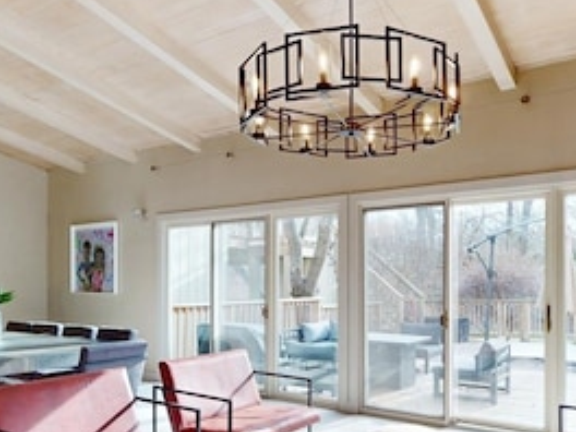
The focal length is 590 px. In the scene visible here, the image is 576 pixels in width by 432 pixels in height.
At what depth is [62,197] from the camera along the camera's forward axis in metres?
8.93

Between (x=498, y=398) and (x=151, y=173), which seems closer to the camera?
(x=498, y=398)

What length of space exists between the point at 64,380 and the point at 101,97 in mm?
3545

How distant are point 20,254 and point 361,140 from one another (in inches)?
224

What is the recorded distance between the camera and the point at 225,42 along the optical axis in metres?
5.04

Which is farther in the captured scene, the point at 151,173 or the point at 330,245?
the point at 151,173

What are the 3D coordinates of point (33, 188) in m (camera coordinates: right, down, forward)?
(-3.66, -0.34, 9.02)

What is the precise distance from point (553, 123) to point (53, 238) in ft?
23.5

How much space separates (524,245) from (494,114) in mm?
1123

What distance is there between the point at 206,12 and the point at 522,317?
11.4 ft

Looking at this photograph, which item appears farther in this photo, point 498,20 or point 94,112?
point 94,112

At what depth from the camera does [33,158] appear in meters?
8.83

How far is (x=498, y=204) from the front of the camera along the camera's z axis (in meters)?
4.89

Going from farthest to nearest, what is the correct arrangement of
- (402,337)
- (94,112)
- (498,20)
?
(94,112), (402,337), (498,20)

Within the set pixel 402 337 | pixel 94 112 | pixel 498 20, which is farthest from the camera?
pixel 94 112

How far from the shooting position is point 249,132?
2926 mm

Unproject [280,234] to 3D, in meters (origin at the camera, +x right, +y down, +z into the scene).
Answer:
(-0.06, 0.23, 6.41)

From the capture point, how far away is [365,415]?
5384 millimetres

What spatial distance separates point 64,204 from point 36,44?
12.3 feet

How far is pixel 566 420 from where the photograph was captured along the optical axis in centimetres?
445

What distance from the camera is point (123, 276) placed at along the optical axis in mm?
7932

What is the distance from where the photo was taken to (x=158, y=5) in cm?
474

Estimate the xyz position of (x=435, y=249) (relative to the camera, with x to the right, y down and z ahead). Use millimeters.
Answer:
(1352, 319, 5211)
